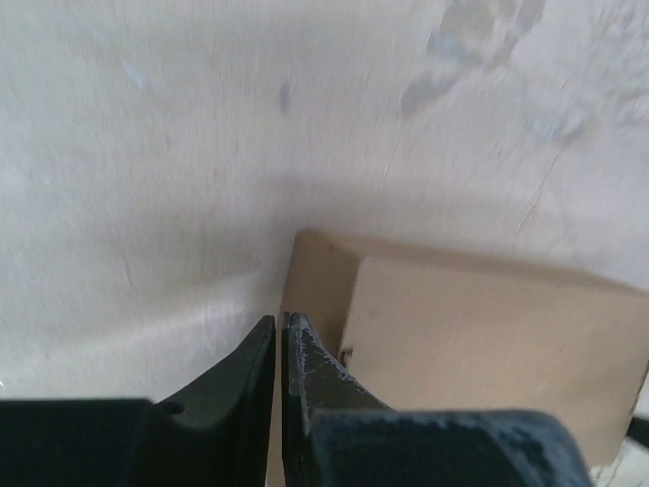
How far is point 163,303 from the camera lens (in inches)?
6.42

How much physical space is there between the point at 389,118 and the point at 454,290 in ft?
0.26

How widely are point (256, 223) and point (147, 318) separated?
5.5cm

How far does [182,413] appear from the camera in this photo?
0.07 metres

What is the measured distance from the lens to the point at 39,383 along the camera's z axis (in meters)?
0.15

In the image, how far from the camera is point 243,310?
0.18 m

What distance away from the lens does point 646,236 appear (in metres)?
0.28

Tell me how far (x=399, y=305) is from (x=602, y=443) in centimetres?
15.7

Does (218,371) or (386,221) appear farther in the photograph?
(386,221)

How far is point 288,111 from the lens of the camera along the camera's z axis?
0.548 ft

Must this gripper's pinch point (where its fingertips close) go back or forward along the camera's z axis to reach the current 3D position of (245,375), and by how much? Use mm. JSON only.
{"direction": "back", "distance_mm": 54}

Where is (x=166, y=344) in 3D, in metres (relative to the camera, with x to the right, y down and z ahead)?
(-0.062, 0.039, 0.167)

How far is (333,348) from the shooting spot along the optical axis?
142 mm

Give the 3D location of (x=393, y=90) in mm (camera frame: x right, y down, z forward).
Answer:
(29, -64, 184)

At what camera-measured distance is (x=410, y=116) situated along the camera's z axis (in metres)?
0.19

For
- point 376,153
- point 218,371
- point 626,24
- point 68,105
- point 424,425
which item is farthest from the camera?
point 626,24

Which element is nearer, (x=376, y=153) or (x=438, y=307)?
(x=438, y=307)

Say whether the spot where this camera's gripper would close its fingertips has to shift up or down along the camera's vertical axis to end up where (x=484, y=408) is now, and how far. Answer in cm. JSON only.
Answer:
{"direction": "down", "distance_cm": 4.1}

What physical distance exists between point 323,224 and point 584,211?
0.17 metres

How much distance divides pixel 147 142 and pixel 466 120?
0.460ft

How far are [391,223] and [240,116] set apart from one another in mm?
82

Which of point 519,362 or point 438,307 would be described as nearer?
point 438,307

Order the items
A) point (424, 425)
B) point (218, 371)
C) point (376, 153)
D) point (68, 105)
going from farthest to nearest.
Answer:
1. point (376, 153)
2. point (68, 105)
3. point (218, 371)
4. point (424, 425)

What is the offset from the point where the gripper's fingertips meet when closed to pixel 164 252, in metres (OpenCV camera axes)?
(-0.046, -0.022, 0.012)

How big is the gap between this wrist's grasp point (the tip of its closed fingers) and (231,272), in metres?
0.04

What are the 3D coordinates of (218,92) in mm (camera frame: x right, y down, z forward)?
(-38, -54, 155)

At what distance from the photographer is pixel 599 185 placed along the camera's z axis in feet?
0.83
